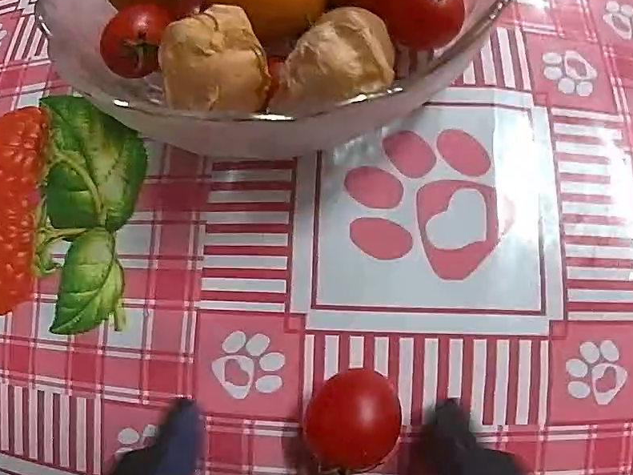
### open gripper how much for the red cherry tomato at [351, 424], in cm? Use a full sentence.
Edge to edge, the red cherry tomato at [351, 424] spans 2.6cm.

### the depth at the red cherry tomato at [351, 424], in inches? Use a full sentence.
Looking through the camera, the red cherry tomato at [351, 424] is about 4.6in away.

